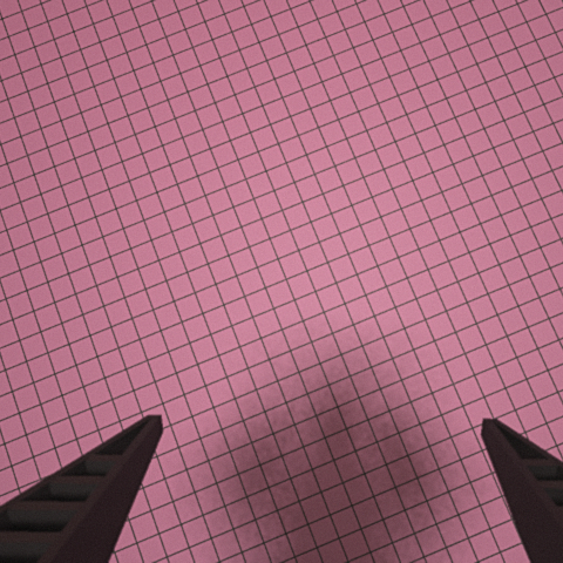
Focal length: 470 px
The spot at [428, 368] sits 17 cm from the gripper's fingertips.
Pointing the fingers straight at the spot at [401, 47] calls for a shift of 5 cm right and 10 cm up.
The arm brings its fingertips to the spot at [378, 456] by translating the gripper 3 cm right, 11 cm down and 13 cm forward.
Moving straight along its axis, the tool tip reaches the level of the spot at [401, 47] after 22 cm.
